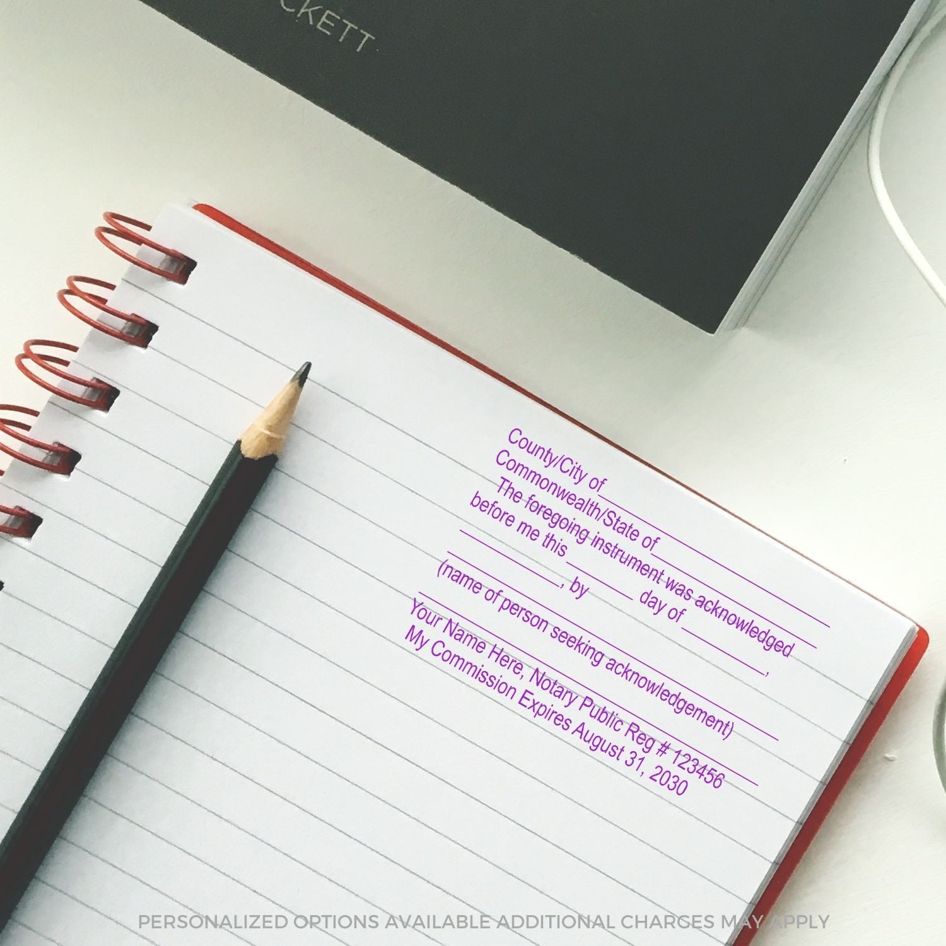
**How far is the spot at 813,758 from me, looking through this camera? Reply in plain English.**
About 22.9cm.

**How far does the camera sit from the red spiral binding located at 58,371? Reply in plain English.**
Looks like 22.5cm.

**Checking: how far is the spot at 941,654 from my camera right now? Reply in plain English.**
About 23.3cm from the camera.

